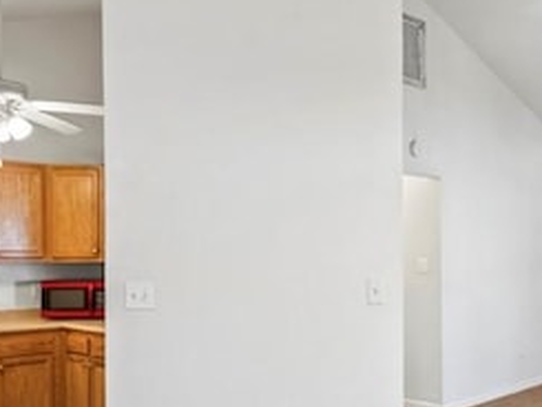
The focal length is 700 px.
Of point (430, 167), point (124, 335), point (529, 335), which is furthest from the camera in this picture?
point (529, 335)

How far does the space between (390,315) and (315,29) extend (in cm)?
124

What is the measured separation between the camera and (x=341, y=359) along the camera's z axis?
9.49ft

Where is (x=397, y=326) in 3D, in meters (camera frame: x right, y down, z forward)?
(0.54, 0.53, 2.92)

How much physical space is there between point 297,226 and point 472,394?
156 inches

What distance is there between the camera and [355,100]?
2.96 metres

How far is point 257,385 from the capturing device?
113 inches

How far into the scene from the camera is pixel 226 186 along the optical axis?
2.90 meters

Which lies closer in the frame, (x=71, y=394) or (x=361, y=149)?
(x=361, y=149)

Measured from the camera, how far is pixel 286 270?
2.90 metres

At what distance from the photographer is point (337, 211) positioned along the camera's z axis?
9.61 feet

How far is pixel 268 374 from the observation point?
2.87 meters

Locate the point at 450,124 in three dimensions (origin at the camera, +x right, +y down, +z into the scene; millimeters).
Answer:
(1562, -668, 6018)

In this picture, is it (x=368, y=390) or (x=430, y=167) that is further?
(x=430, y=167)

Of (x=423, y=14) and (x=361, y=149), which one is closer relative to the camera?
(x=361, y=149)

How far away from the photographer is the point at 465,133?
6.19m

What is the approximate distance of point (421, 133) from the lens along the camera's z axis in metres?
5.73

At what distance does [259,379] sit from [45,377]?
2530 mm

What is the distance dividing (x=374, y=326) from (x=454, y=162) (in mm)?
3479

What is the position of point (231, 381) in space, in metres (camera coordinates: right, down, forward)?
(-0.16, 0.74, 2.85)

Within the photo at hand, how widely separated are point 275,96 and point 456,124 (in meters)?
3.55

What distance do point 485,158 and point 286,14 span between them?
399 centimetres

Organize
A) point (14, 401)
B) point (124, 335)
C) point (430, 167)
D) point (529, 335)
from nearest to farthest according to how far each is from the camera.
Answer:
point (124, 335) < point (14, 401) < point (430, 167) < point (529, 335)
